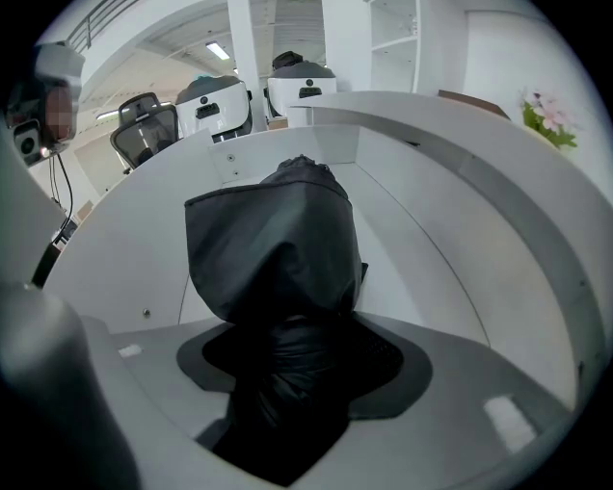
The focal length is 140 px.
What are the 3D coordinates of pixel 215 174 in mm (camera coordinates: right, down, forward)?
(-173, -134, 232)

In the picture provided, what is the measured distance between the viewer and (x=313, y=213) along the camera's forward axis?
2.88 inches

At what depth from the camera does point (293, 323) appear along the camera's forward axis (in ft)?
0.263

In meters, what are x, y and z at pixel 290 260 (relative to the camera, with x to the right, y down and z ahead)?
(-0.008, 0.008, 0.071)

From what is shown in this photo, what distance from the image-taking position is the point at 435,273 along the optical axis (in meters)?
0.125

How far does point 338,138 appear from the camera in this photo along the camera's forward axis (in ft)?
0.773

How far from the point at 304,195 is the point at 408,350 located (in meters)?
0.090

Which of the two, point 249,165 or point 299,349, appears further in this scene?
point 249,165

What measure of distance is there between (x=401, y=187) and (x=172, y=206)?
29.6 cm

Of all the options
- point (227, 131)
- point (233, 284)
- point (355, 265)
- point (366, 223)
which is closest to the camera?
point (233, 284)

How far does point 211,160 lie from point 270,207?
25.4cm

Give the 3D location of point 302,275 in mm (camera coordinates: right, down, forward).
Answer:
(-2, 16, 72)

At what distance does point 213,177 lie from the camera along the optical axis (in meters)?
0.224

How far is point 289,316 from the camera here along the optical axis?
3.19 inches

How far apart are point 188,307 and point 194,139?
235 millimetres

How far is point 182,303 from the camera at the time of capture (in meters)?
0.117

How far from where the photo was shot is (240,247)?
71 millimetres

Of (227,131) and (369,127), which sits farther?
(227,131)

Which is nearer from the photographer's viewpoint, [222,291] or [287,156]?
[222,291]

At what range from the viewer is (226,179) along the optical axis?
0.839ft

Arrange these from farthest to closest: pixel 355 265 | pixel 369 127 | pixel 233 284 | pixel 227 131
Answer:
pixel 227 131 → pixel 369 127 → pixel 355 265 → pixel 233 284

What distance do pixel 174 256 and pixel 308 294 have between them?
0.146 m

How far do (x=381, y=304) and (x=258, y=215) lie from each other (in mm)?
120
